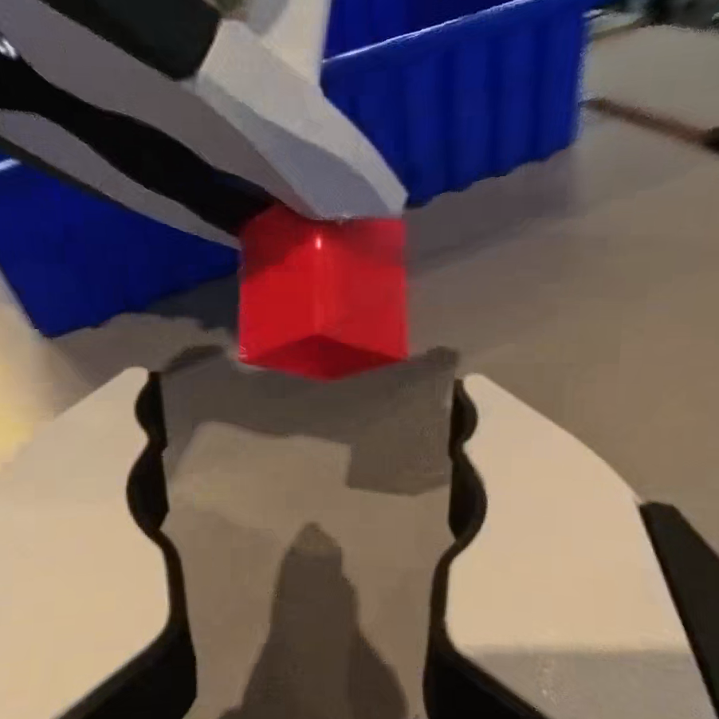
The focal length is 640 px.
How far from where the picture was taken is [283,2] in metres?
0.136

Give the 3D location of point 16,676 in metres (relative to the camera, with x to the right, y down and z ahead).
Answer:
(-0.036, 0.033, 0.060)

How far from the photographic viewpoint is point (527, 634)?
0.070 m

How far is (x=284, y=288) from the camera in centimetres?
15.5

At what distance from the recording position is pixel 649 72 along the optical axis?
593 millimetres

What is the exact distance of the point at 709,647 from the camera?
0.229ft

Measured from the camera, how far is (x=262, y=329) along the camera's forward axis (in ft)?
0.518

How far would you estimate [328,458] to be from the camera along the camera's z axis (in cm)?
25.7

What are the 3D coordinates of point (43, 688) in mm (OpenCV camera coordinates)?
(-32, 34, 59)

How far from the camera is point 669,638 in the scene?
0.231ft

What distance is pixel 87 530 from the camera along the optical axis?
80 millimetres

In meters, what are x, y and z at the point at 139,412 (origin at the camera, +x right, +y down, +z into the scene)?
(-0.039, 0.010, 0.107)
